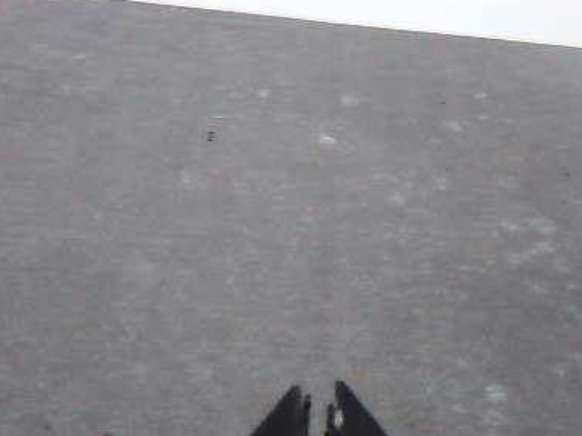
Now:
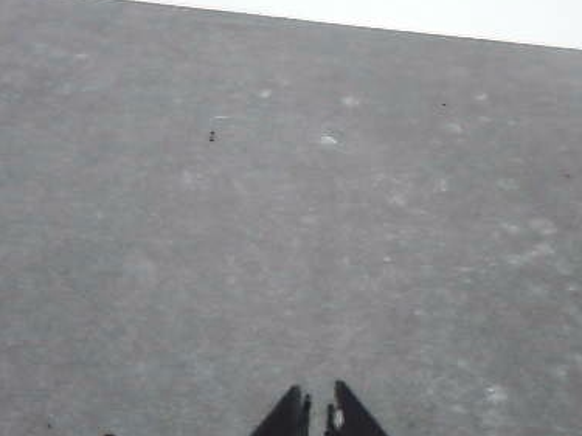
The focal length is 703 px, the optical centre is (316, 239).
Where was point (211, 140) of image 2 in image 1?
[210, 140]
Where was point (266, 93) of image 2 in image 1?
[265, 93]
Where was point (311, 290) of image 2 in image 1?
[310, 290]
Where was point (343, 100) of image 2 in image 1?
[343, 99]
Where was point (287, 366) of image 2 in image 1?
[287, 366]
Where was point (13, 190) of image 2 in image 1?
[11, 191]
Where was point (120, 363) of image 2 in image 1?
[119, 364]
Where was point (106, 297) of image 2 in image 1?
[105, 297]
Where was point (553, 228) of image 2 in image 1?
[552, 227]
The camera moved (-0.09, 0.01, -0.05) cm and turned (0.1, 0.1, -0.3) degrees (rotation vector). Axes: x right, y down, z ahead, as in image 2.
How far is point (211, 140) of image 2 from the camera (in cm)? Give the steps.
Match in image 1: (210, 140)
Lens distortion: small
Without the rotation = (210, 140) rotated by (-0.1, -0.1, 0.3) degrees = (209, 141)
Shift in x = 209 - 211 = -2 px, too small to triangulate
Depth by eye ≈ 45.9 cm
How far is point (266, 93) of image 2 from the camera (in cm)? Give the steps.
Match in image 1: (265, 93)
Lens distortion: small
Without the rotation = (265, 93) rotated by (-0.1, -0.1, 0.3) degrees = (265, 94)
Shift in x = 265 - 266 = -1 px, too small to triangulate
Depth by eye ≈ 53.8 cm
